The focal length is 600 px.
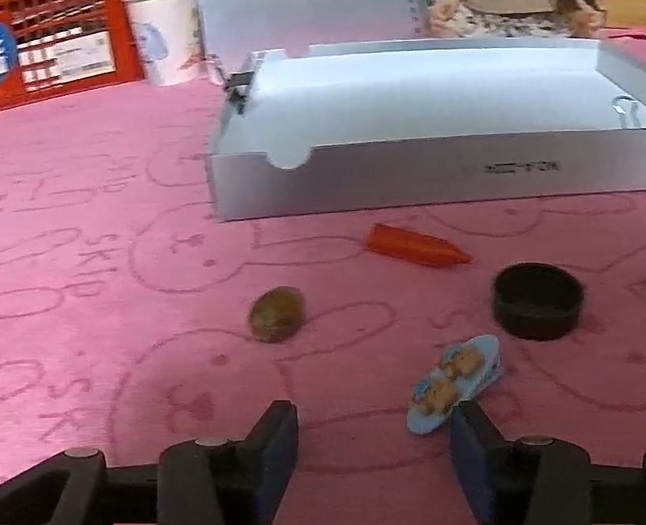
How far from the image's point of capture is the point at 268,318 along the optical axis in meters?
0.20

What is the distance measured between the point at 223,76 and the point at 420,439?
16.96 inches

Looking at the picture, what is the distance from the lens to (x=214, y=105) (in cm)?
46.0

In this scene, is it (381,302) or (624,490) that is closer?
(624,490)

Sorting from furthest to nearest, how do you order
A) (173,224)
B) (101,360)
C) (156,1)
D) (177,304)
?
(156,1) → (173,224) → (177,304) → (101,360)

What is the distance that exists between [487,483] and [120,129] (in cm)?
41.1

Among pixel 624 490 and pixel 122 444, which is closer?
pixel 624 490

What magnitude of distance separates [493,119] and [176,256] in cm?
22.7

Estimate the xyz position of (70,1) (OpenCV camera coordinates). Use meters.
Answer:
(-0.262, -0.265, 0.530)

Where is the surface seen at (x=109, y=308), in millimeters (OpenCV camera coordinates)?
(-89, 19, 238)

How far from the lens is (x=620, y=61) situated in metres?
0.42

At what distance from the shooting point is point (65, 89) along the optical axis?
22.57 inches

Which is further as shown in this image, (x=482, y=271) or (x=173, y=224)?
(x=173, y=224)

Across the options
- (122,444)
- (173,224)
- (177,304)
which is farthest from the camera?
(173,224)

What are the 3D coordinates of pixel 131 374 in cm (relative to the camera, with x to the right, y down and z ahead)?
(-6.9, 3.9, 20.3)

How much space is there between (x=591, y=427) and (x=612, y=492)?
0.09 m

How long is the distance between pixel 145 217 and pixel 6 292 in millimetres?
84

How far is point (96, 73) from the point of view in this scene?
0.57 meters

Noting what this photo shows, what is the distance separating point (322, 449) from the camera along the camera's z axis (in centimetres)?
17.0

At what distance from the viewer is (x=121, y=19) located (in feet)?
1.79

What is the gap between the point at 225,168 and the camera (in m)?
0.27

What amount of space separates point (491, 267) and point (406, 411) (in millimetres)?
86

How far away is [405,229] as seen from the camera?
0.27 metres
